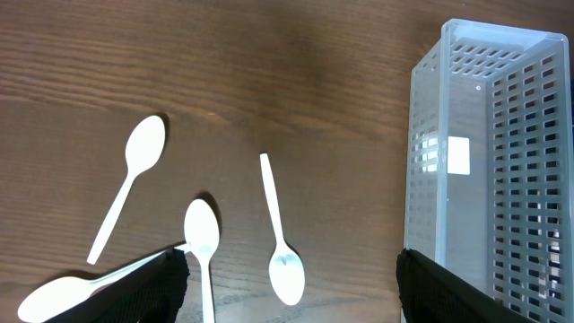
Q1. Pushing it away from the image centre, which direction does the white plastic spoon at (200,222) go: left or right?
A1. left

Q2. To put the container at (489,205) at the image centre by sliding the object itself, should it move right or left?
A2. left

